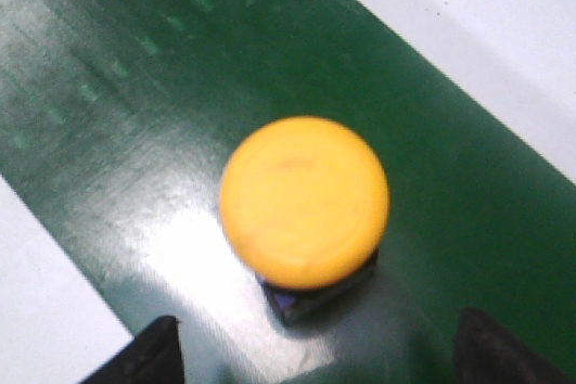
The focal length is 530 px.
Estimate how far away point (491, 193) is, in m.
0.196
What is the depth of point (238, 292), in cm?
18.6
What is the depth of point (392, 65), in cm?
21.3
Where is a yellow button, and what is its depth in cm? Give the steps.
Pixel: (304, 200)
Opposite edges: (235, 250), (381, 163)
Size in pixels = √((381 − 235)² + (250 − 163)²) = 170 px
Real size ≈ 4.0 cm
Depth = focal length × real size ÷ size in pixels = 530 × 4.0 ÷ 170 = 12.5 cm
